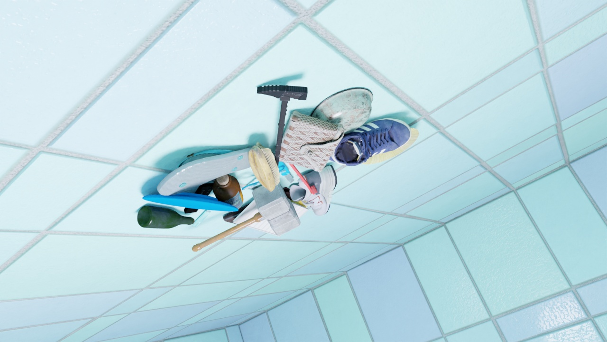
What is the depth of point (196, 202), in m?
1.033
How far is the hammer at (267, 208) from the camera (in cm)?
126.7
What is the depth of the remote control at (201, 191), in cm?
115.4
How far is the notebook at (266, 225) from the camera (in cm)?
136.3
